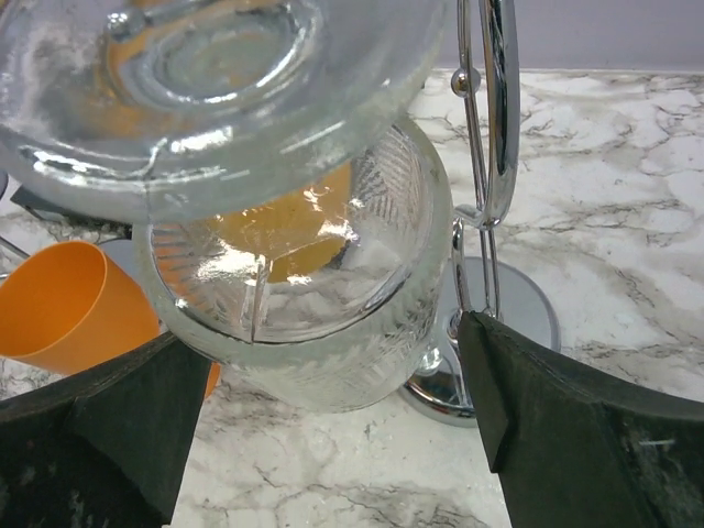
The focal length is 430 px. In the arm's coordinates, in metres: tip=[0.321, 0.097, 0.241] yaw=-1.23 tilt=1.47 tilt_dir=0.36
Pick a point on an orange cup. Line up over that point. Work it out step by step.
Orange cup: pixel (74, 312)
Where the gripper would land: (407, 453)
Offset right in the picture ≈ -0.231 m
Offset up in the picture ≈ 0.086 m
Picture right, in the arm's axes = (cos(yaw), sin(yaw)) = (cos(-1.23), sin(-1.23)) = (0.334, -0.942)
Picture up, in the arm's axes = (-sin(yaw), cos(yaw)) = (0.942, 0.334)
Move = offset right × picture right + offset up × picture up = -0.231 × (0.334, -0.942) + 0.086 × (0.942, 0.334) = (0.004, 0.246) m
Target = tip + move = (0.321, 0.097) + (0.004, 0.246) = (0.325, 0.343) m
Length of the move = √(0.004² + 0.246²) = 0.246 m
Lined up to begin with (within 0.02 m)? 0.246 ≥ 0.02, so no
